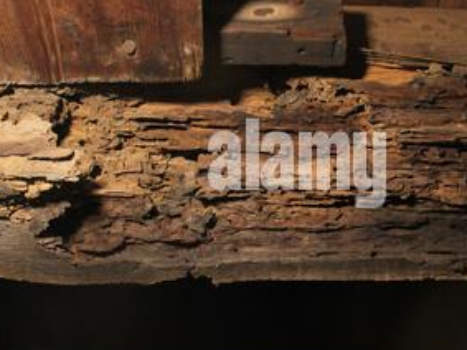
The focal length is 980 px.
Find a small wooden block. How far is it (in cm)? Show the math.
Position in the image: (286, 30)
Edge pixels: (220, 35), (342, 25)
Apparent span = sqrt((342 - 220)^2 + (35 - 25)^2) = 122 px
Real span ≈ 8.5 cm
Distance from the camera = focal length * real span / apparent span = 980 * 8.5 / 122 = 68.3 cm
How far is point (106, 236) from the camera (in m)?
0.633
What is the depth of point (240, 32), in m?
0.677
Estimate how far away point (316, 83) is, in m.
0.688
